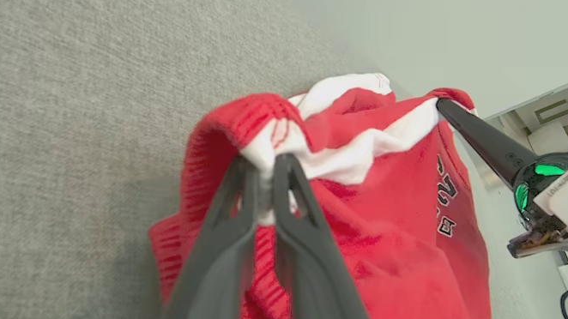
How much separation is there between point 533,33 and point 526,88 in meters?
0.207

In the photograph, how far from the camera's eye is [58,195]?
11.0 centimetres

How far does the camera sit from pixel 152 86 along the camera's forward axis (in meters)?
0.153

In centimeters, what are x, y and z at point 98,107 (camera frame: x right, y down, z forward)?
(-6.0, -1.7, 13.1)

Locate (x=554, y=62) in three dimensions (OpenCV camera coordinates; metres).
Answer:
(0.592, -0.214, 0.944)

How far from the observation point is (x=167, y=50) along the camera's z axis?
168mm

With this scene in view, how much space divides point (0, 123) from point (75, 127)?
21mm

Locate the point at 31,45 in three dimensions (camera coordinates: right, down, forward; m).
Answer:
(-0.077, -0.035, 0.119)

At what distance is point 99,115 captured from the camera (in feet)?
0.425

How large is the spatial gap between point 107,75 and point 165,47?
0.118 feet

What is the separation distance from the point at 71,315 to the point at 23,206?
3.0 centimetres

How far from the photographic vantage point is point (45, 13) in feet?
0.418

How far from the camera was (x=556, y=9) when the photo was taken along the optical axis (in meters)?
0.794

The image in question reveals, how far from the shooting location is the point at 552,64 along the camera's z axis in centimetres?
94.9

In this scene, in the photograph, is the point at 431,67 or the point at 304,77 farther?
the point at 431,67

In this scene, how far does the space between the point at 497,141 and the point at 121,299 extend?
25.7 cm

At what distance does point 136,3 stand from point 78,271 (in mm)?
111

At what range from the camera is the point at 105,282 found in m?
0.112

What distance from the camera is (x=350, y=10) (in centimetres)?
73.0
